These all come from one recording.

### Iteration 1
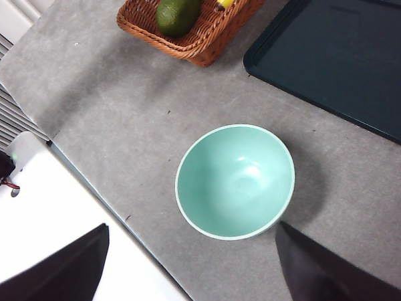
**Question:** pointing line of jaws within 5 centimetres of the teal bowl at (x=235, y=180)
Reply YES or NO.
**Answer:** NO.


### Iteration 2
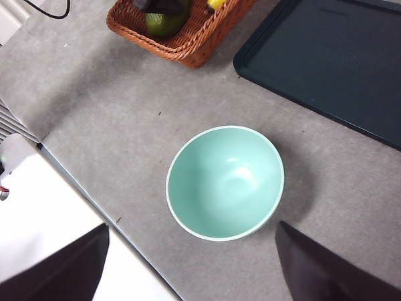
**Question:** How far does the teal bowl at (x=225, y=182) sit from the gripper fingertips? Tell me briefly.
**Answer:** That's about 22.8 centimetres.

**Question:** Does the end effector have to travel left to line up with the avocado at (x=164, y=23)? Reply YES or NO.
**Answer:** YES.


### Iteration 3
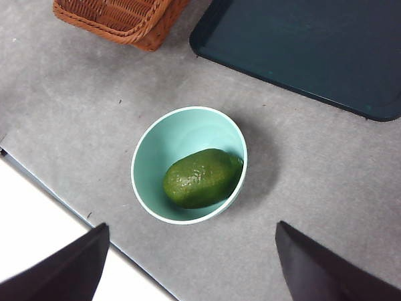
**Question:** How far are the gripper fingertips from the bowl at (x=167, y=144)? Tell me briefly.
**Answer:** 22.2 centimetres away.


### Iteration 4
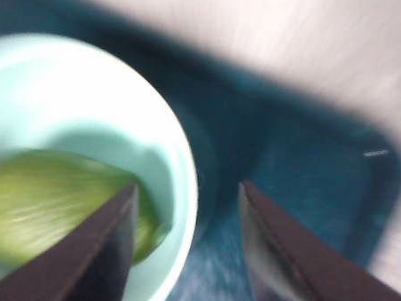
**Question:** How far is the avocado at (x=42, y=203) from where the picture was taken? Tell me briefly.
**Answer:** About 15.3 centimetres from the camera.

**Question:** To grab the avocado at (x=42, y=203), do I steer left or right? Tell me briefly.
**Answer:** Should be left.

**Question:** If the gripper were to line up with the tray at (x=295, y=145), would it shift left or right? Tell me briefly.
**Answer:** right

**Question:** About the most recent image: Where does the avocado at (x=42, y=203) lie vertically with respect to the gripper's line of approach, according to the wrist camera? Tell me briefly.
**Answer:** Move 2.0 centimetres down.

